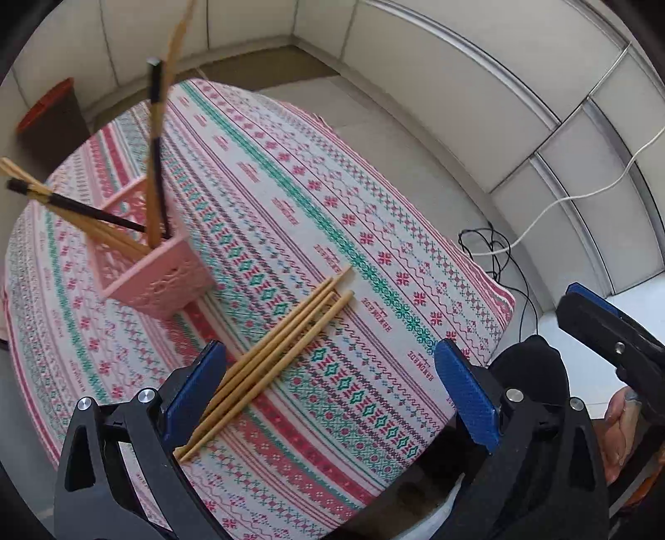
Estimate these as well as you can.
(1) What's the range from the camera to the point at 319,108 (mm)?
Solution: It's about 727 millimeters away.
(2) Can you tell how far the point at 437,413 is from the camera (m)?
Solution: Roughly 0.224 meters from the viewpoint.
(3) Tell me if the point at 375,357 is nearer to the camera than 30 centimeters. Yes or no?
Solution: Yes.
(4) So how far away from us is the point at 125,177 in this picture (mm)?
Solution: 240 millimeters or so.
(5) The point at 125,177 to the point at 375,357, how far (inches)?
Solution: It comes to 14.9 inches.
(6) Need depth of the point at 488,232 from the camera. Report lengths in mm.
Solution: Approximately 682 millimeters.
